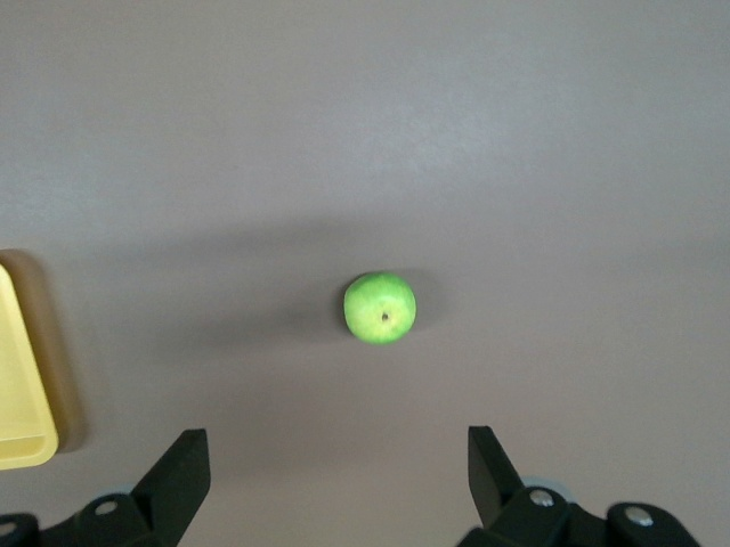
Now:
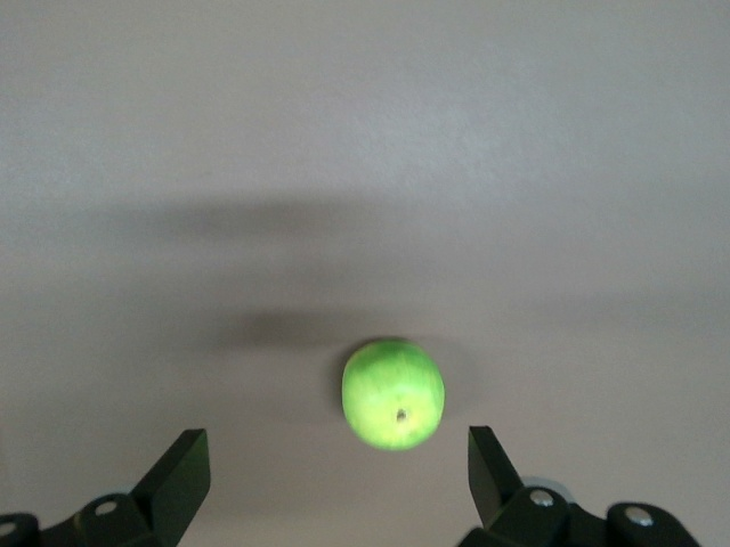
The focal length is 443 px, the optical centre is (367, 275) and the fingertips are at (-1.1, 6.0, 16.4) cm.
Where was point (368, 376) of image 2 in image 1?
[360, 292]
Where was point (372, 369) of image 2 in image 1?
[362, 287]
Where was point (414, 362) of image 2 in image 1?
[391, 280]
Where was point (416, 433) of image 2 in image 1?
[397, 328]
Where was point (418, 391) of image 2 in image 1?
[394, 298]
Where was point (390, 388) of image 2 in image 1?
[375, 298]
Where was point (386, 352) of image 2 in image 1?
[371, 277]
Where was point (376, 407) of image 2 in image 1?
[367, 312]
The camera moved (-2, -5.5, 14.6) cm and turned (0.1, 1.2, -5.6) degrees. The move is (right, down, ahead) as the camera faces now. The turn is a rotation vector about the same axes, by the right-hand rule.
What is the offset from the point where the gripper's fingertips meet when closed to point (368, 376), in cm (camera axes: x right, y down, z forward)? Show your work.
In image 1: (360, 292)
Lens distortion: small
Corrected for the turn = (360, 292) rotated by (-0.1, -1.2, 5.6) degrees = (349, 292)
Disparity in y = 292 − 376 = -84 px
Pixels from centre = 292 − 275 = 17 px
Depth = (focal length × move down − pixels from centre × move ahead) / disparity = (443 × (-5.5) − 17 × 14.6) / (-84) = (-2436.5 − 248.2) / (-84) = -2684.7 / (-84) = 32.0 cm
Right of the camera = (x − centre x) × depth / focal length = (368 − 367) × 32.0 / 443 = 0.1 cm
Down from the camera = (y − centre y) × depth / focal length = (376 − 275) × 32.0 / 443 = 7.3 cm
Offset = (right, down, depth) − fingertips = (0.1, 7.3, 32.0) − (-1.1, 6.0, 16.4) = (1.2, 1.3, 15.6) cm
Between the fingers? no
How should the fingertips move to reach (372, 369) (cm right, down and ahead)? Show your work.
In image 1: (362, 287)
Lens distortion: small
Corrected for the turn = (362, 287) rotated by (-0.1, -1.2, 5.6) degrees = (352, 287)
Disparity in y = 287 − 369 = -82 px
Pixels from centre = 287 − 275 = 12 px
Depth = (focal length × move down − pixels from centre × move ahead) / disparity = (443 × (-5.5) − 12 × 14.6) / (-82) = (-2436.5 − 175.2) / (-82) = -2611.7 / (-82) = 31.8 cm
Right of the camera = (x − centre x) × depth / focal length = (372 − 367) × 31.8 / 443 = 0.4 cm
Down from the camera = (y − centre y) × depth / focal length = (369 − 275) × 31.8 / 443 = 6.7 cm
Offset = (right, down, depth) − fingertips = (0.4, 6.7, 31.8) − (-1.1, 6.0, 16.4) = (1.5, 0.7, 15.4) cm
Between the fingers? no
